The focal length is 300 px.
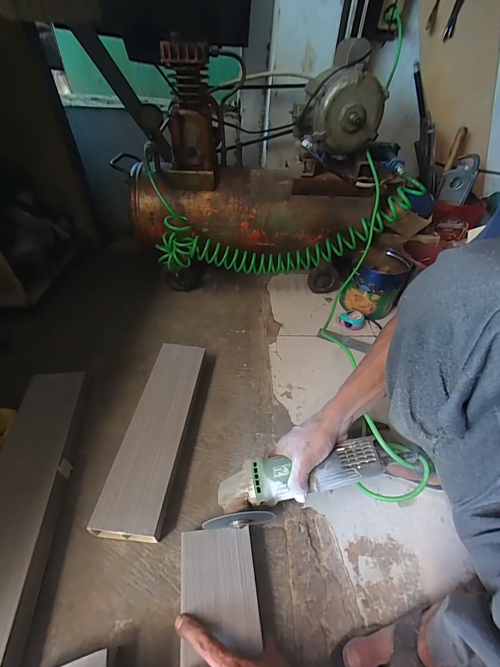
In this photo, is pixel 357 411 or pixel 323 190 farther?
pixel 323 190

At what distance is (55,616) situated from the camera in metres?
0.41

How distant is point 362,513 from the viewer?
1.667ft

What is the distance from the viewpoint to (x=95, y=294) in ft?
2.83

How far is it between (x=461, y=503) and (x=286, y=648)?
30.5cm

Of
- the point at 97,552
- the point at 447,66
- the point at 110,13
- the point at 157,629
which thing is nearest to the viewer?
the point at 157,629

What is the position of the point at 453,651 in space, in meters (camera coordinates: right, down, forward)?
(0.228, 0.358, 0.336)

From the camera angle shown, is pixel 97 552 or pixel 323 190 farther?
pixel 323 190

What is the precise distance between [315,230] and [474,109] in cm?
69.7

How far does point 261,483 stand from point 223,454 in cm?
16.2

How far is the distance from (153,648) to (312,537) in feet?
0.86

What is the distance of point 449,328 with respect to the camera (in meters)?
0.25

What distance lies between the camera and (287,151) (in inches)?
35.26

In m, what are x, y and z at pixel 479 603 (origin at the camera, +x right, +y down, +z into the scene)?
(0.251, 0.296, 0.327)

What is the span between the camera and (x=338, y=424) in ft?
1.39

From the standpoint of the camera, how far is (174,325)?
2.616 feet

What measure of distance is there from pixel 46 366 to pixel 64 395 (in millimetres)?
186

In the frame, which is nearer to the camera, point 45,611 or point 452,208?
point 45,611

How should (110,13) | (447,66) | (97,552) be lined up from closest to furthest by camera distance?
1. (97,552)
2. (110,13)
3. (447,66)

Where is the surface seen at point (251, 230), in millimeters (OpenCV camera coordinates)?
(4, -269, 780)

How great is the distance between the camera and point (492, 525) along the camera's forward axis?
0.33 meters

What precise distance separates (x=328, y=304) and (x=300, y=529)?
1.932 feet

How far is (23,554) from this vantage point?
0.45 meters
